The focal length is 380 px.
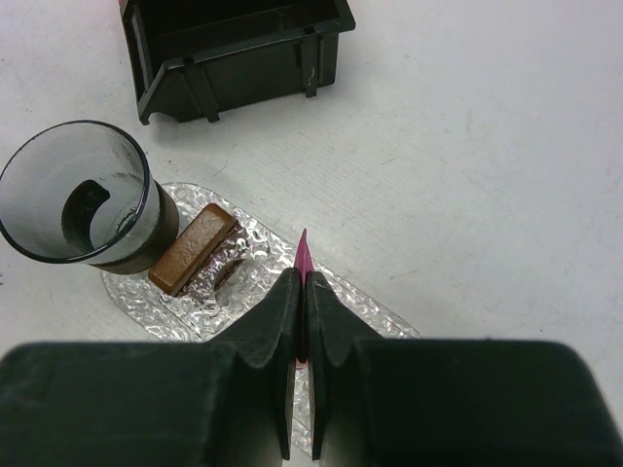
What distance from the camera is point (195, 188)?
322mm

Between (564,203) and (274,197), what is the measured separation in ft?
0.796

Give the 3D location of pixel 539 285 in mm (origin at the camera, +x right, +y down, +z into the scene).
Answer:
(181, 42, 299)

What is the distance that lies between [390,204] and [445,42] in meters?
0.179

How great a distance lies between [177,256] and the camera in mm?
222

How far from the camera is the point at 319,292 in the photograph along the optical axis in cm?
11.6

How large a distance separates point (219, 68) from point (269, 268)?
0.154 m

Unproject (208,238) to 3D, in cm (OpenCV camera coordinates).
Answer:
(-5.9, 0.4, 22.5)

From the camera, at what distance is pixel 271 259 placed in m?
0.301

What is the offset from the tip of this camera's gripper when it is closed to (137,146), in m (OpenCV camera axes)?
(-0.091, -0.066, 0.059)

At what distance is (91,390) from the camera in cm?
3.1

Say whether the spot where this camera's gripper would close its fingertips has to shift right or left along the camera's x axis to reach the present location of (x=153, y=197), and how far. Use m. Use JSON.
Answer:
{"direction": "left", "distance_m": 0.084}

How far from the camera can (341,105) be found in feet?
1.138

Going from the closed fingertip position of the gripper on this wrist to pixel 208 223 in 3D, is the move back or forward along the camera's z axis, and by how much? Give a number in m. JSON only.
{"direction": "forward", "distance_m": 0.078}

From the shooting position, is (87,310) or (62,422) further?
(87,310)

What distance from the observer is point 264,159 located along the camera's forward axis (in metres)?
0.332

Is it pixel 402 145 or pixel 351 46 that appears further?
pixel 351 46

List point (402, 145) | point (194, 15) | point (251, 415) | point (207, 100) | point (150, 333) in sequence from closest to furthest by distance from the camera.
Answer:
point (251, 415) < point (150, 333) < point (207, 100) < point (402, 145) < point (194, 15)

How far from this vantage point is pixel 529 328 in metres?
0.290

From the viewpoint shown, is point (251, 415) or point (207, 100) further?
point (207, 100)

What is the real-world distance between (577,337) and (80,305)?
0.384m

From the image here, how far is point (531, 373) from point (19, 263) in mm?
375

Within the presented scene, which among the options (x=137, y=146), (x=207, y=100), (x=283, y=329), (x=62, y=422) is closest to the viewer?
(x=62, y=422)

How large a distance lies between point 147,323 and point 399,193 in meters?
0.226

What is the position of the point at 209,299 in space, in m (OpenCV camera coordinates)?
(-0.060, 0.040, 0.229)

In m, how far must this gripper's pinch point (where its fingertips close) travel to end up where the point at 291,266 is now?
0.152

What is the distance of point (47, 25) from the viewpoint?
0.375 metres
